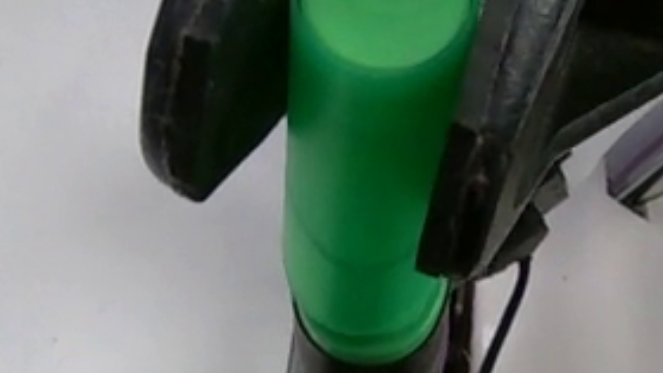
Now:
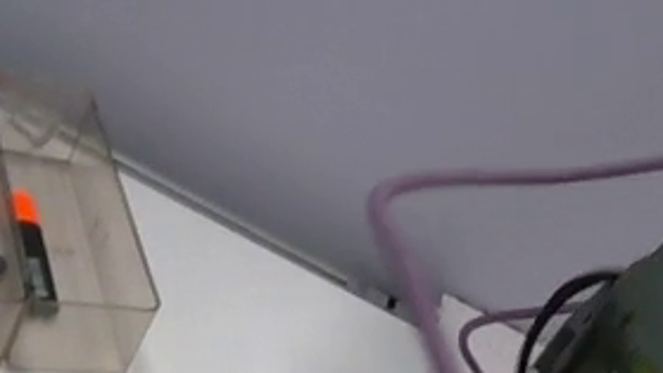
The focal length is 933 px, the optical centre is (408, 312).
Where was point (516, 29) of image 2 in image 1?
out of view
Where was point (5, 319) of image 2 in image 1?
out of view
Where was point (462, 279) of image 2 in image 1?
out of view
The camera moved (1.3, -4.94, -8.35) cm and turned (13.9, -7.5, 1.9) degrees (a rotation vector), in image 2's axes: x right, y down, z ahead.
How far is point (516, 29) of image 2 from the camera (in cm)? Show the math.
In image 1: out of view, so can't triangulate
Estimated depth ≈ 70.8 cm
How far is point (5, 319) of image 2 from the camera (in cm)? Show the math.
In image 1: out of view, so can't triangulate
Estimated depth ≈ 51.8 cm
